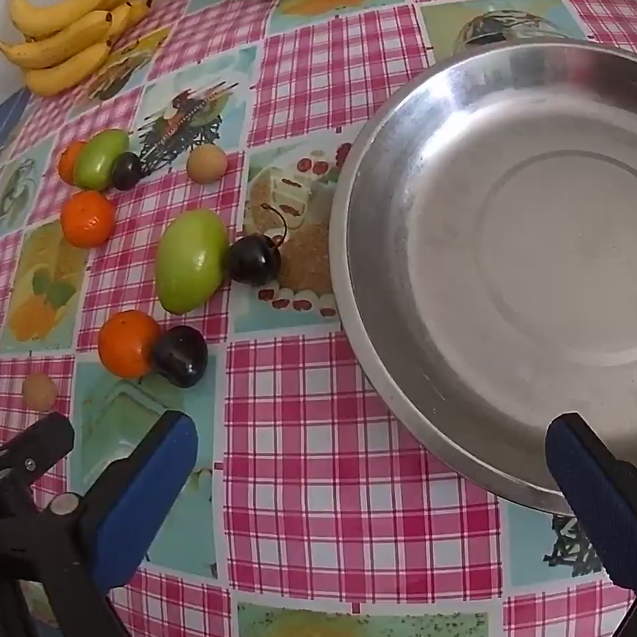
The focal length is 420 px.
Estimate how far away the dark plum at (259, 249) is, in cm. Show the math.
Physical size ≈ 2.3 cm
Edges: (243, 236), (280, 265)
Size in the image = sqrt((280 - 243)^2 + (265 - 236)^2) = 47 px
Distance = focal length * physical size / size in the image = 420 * 2.3 / 47 = 20.6 cm
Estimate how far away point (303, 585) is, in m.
0.152
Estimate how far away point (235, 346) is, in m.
0.203
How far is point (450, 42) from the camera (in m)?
0.251
